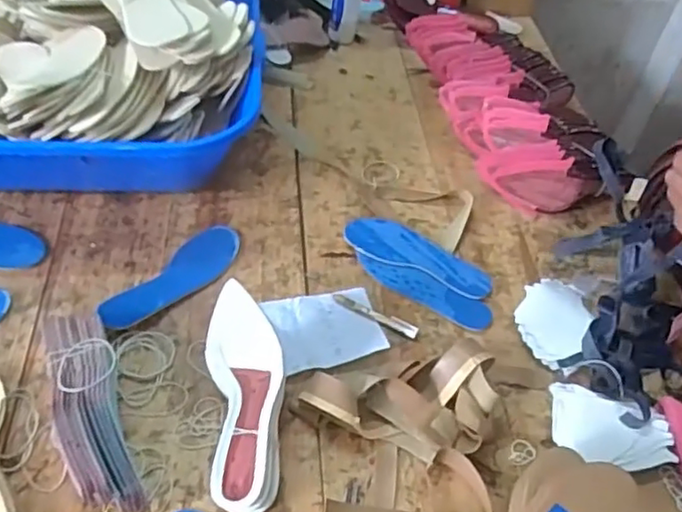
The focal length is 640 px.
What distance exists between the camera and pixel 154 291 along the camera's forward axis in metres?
0.917

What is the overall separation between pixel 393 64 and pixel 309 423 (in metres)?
0.870

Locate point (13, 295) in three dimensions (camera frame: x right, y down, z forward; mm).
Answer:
(-449, 54, 911)

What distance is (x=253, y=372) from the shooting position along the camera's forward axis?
76.4cm

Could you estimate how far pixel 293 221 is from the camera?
1039mm

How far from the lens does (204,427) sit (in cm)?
79.8

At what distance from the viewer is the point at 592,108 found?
2089 mm

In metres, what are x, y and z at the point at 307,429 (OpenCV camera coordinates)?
(-0.041, 0.216, 0.800)

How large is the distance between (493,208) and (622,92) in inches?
48.53

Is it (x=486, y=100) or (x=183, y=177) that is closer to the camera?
(x=183, y=177)

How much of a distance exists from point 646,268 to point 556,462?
1.137ft

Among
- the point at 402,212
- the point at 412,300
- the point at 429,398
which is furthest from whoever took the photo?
the point at 402,212

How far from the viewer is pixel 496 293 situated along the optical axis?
967 millimetres

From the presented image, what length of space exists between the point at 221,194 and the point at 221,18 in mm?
275

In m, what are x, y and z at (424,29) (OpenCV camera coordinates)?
(0.172, -0.462, 1.285)

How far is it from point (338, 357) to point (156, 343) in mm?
244

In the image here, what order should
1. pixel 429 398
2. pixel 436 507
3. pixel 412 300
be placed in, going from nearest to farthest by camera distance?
pixel 436 507 < pixel 429 398 < pixel 412 300

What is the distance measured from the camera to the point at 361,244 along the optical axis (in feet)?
3.279

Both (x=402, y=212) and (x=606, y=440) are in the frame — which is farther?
(x=402, y=212)

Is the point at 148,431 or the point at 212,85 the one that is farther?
the point at 212,85

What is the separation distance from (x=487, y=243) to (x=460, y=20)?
0.556 m

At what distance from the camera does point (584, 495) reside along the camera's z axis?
0.662 m

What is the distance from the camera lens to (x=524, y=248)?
1.040 metres
